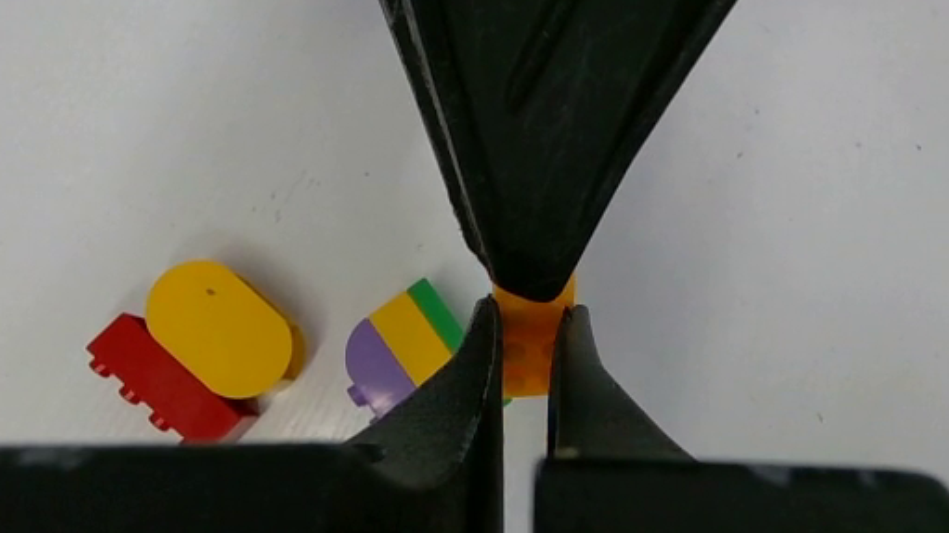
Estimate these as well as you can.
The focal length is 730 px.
I'm about to grab the block at pixel (x=212, y=322). How wide is it (cm)? Round it.
Roughly 4 cm.

I'd like the real length of the block at pixel (x=212, y=322), please. Give it in cm. Round it.
Roughly 6 cm.

What distance is the block at pixel (x=212, y=322) from the camera at (cm)? Round it.
Roughly 29 cm.

